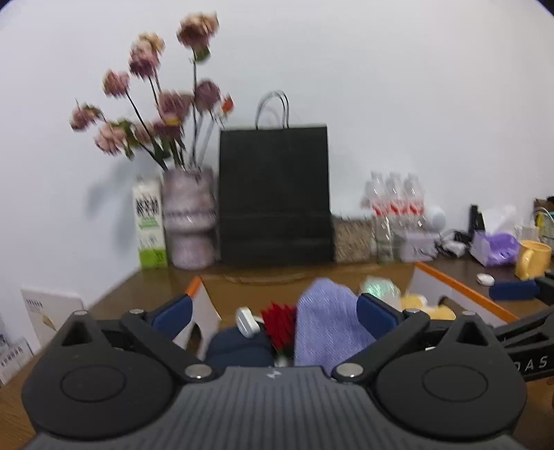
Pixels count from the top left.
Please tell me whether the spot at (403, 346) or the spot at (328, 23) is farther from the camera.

The spot at (328, 23).

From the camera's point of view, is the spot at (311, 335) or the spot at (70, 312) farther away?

The spot at (70, 312).

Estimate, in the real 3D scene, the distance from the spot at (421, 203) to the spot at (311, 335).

Approx. 60.8 cm.

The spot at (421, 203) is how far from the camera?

Approx. 64.6 cm.

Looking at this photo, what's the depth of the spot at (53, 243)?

Approx. 67.4 cm.

